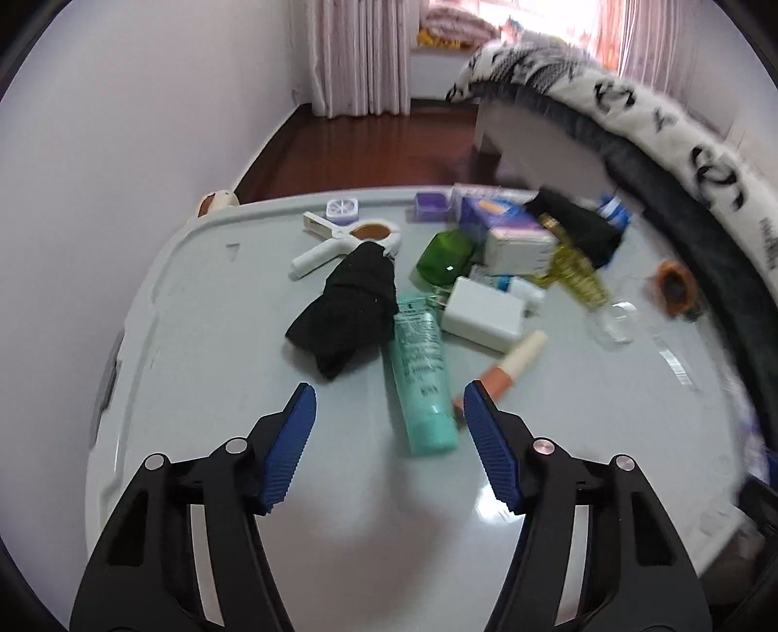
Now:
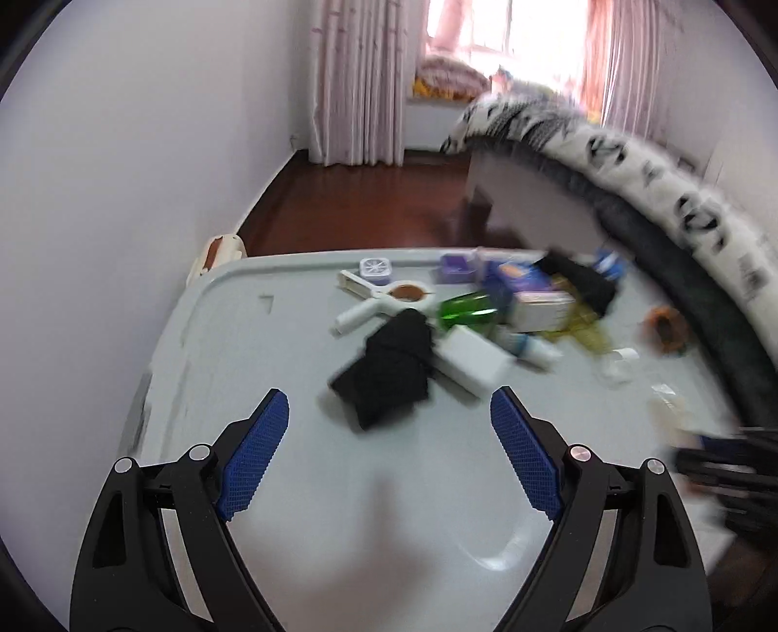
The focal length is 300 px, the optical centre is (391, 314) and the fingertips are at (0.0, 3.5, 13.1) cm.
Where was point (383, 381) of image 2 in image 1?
[340, 323]
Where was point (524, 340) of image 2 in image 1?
[507, 283]
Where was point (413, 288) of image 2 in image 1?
[380, 227]
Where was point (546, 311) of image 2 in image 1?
[528, 251]
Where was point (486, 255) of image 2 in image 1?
[467, 192]
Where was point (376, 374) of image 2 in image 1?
[332, 316]
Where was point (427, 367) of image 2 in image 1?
[388, 304]
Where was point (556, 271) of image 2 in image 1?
[545, 211]
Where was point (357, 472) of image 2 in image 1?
[326, 420]
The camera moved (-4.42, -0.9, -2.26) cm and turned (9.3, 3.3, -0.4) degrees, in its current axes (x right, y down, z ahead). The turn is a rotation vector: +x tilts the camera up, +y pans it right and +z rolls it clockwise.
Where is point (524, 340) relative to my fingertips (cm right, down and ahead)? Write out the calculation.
Match in image 1: (507, 283)
Lens distortion: too large to triangulate
Estimated depth ~ 23.4 cm
Right of the camera ~ 11.3 cm
Down from the camera ~ 2.1 cm
From the fingertips = (right, down, depth) - fingertips = (11.3, 2.1, 23.4) - (0.0, 3.5, 13.1) = (11.3, -1.4, 10.3) cm
Between the fingers? no
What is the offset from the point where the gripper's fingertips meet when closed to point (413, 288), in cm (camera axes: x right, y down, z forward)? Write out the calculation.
Match in image 1: (380, 227)
Lens distortion: small
Without the rotation = (380, 227) rotated by (-9.3, -3.3, 0.4) degrees = (364, 278)
Parallax in x = 364 - 413 = -49 px
Pixels from centre = 364 - 391 = -27 px
Depth = (focal length * move right - pixels from centre * move ahead) / parallax = (300 * (-4.42) - (-27) * (-2.26)) / (-49) = (-1326 - 61.02) / (-49) = -1387.02 / (-49) = 28.3 cm
Right of the camera = (x - centre x) * depth / focal length = (413 - 391) * 28.3 / 300 = 2.1 cm
Down from the camera = (y - centre y) * depth / focal length = (288 - 314) * 28.3 / 300 = -2.5 cm
From the fingertips = (right, down, depth) - fingertips = (2.1, -2.5, 28.3) - (0.0, 3.5, 13.1) = (2.1, -6.0, 15.2) cm
Between the fingers? no
